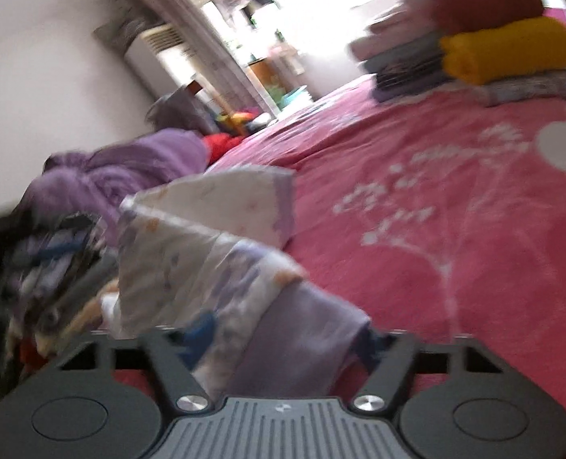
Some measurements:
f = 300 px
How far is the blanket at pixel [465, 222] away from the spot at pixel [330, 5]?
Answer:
They're about 131.3 inches apart.
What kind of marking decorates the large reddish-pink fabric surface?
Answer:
A pale floral or vine-like pattern
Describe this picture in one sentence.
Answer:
A black two-fingered gripper is at a crumpled pale cloth on a reddish-pink bed-like surface, with folded fabrics and household clutter blurred behind it.
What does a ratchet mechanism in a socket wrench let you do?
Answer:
It lets you keep turning a fastener in one direction without taking the wrench off to reposition it.
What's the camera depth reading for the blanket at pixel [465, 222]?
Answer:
It's roughly 6.8 inches from the lens.
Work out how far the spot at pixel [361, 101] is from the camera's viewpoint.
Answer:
Somewhere near 23.8 inches.
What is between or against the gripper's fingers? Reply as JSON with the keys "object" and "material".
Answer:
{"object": "crumpled pale cloth", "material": "fabric"}
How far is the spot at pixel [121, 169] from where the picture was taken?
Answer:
It's 33.1 inches away.
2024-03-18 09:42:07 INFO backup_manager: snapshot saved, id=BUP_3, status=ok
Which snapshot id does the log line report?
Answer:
BUP_3
